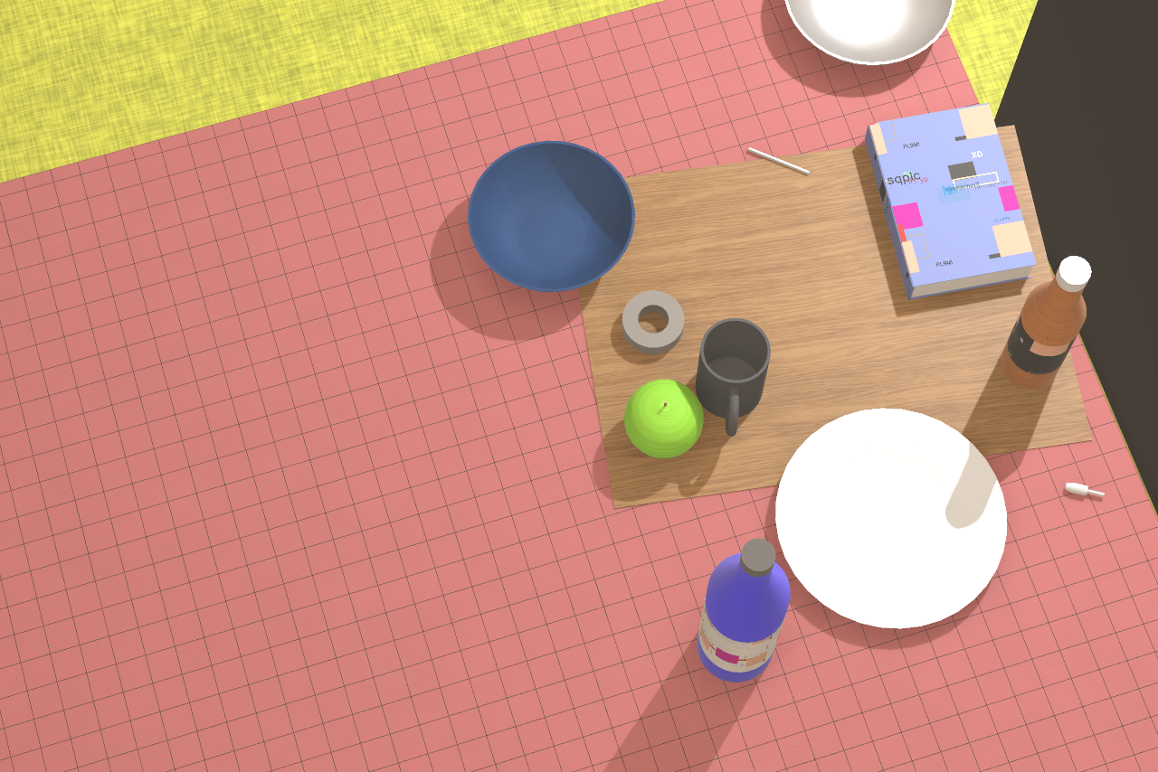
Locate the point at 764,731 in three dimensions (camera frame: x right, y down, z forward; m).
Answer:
(0.181, 0.337, 2.249)

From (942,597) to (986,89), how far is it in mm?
1125

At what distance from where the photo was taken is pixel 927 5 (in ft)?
8.298

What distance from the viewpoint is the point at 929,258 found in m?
2.395

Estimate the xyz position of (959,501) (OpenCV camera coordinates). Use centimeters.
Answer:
(38.4, 11.6, 232.7)

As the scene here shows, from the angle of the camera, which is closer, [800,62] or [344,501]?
[344,501]

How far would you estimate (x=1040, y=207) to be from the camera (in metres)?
3.070

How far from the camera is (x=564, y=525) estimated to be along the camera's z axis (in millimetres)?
2325

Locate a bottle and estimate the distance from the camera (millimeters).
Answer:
(743, 613), 2076 millimeters

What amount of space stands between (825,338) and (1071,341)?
10.26 inches

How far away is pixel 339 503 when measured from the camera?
2332 millimetres

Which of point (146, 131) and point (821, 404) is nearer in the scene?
point (821, 404)

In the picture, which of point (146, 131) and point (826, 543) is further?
point (146, 131)

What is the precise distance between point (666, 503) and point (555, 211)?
34.4 centimetres

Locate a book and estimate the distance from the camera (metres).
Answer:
(949, 201), 2.419 metres

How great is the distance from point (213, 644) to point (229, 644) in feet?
0.050

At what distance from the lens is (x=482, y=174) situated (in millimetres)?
2408

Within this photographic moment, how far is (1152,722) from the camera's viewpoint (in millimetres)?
2254

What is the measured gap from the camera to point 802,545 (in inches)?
90.68
